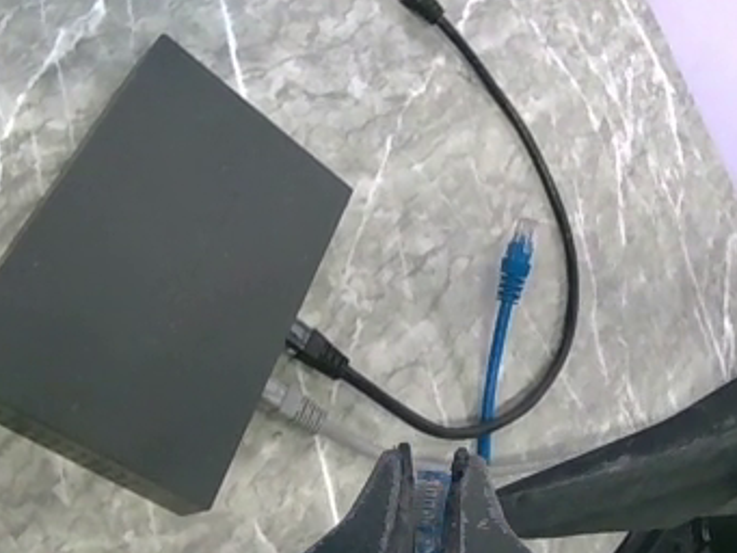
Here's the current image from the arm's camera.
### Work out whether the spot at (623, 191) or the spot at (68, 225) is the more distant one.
the spot at (623, 191)

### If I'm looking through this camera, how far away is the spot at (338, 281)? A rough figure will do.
40 cm

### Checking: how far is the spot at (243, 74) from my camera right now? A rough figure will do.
41 cm

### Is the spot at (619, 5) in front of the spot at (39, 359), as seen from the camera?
no

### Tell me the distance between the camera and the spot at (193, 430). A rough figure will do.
31 cm

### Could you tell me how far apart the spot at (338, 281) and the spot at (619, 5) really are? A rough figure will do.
38 cm

